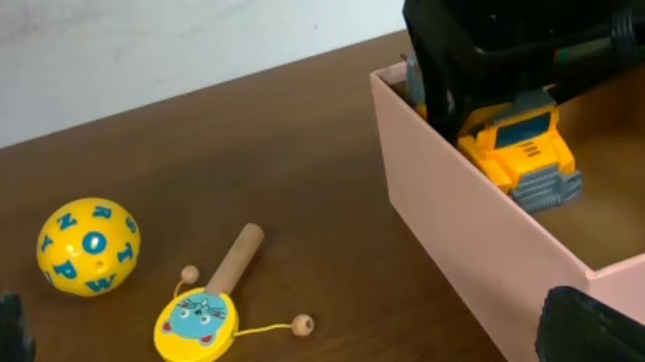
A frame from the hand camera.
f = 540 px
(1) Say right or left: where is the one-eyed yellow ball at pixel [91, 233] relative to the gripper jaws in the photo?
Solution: Left.
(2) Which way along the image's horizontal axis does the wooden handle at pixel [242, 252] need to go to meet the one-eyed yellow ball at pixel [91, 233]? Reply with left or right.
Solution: Left.
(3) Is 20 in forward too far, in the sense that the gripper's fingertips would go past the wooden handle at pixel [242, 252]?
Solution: Yes.
